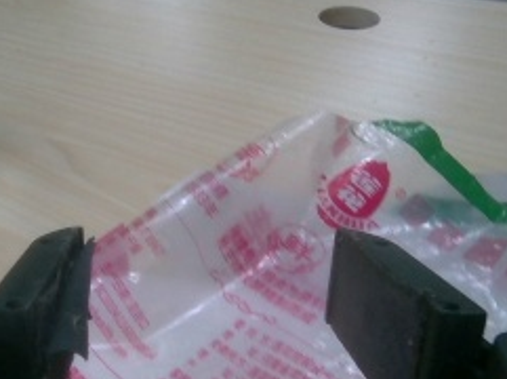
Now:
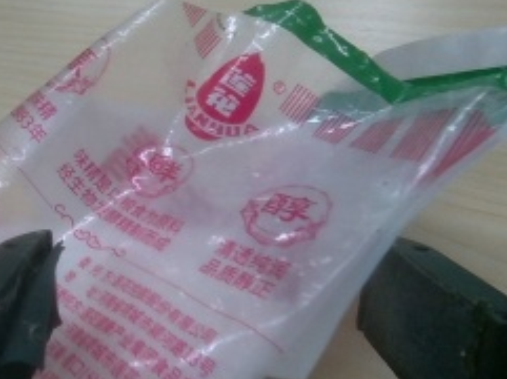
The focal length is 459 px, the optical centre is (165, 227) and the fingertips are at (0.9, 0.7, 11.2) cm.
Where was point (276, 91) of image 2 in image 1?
[398, 196]
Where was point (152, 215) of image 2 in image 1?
[293, 290]
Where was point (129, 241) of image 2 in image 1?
[276, 310]
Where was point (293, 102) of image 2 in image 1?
[411, 208]
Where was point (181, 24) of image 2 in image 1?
[330, 131]
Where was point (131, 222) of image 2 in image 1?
[275, 293]
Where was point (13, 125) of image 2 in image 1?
[190, 200]
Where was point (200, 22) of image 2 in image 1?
[342, 129]
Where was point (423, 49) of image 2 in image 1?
out of view
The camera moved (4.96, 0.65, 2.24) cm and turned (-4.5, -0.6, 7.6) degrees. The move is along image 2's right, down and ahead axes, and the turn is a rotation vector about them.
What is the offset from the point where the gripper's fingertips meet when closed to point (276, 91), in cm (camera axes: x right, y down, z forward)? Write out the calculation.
Same point in image 1: (398, 196)
Lens distortion: small
Without the rotation = (398, 196) rotated by (4.5, 0.6, -7.6) degrees = (398, 128)
Parallax in x = 398 - 276 = 122 px
Pixels from centre = 398 - 165 = 233 px
Depth = (focal length * move right - pixels from centre * move ahead) / parallax = (459 * 4.96 - 233 * 2.24) / 122 = (2276.64 - 521.92) / 122 = 1754.72 / 122 = 14.4 cm
Right of the camera = (x - centre x) * depth / focal length = (276 - 165) * 14.4 / 459 = 3.5 cm
Down from the camera = (y - centre y) * depth / focal length = (91 - 227) * 14.4 / 459 = -4.3 cm
From the fingertips = (right, down, depth) - fingertips = (3.5, -4.3, 14.4) - (0.9, 0.7, 11.2) = (2.6, -5.0, 3.2) cm
Would closing now pinch that exact spot? no
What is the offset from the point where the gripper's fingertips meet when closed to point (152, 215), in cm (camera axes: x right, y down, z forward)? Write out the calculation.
Same point in image 1: (293, 290)
Lens distortion: small
Without the rotation = (293, 290) rotated by (4.5, 0.6, -7.6) degrees = (302, 236)
Parallax in x = 302 - 152 = 150 px
Pixels from centre = 302 - 165 = 137 px
Depth = (focal length * move right - pixels from centre * move ahead) / parallax = (459 * 4.96 - 137 * 2.24) / 150 = (2276.64 - 306.88) / 150 = 1969.76 / 150 = 13.1 cm
Right of the camera = (x - centre x) * depth / focal length = (152 - 165) * 13.1 / 459 = -0.4 cm
Down from the camera = (y - centre y) * depth / focal length = (215 - 227) * 13.1 / 459 = -0.3 cm
From the fingertips = (right, down, depth) - fingertips = (-0.4, -0.3, 13.1) - (0.9, 0.7, 11.2) = (-1.3, -1.0, 1.9) cm
Would closing now pinch that exact spot? no
